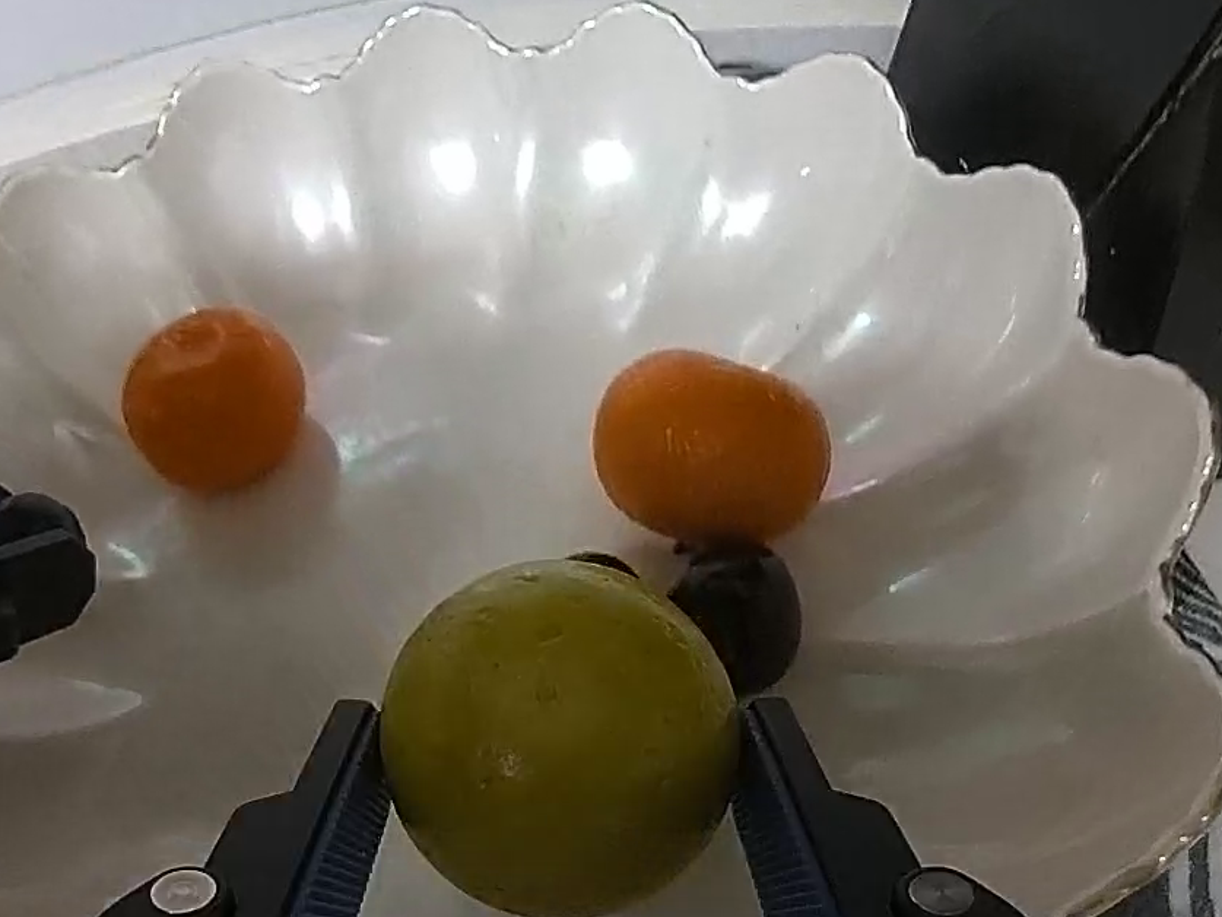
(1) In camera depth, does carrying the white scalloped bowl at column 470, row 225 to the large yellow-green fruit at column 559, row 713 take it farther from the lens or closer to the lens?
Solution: closer
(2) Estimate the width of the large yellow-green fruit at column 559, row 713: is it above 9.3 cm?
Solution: no
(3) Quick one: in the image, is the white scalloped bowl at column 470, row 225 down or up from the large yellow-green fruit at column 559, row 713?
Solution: up
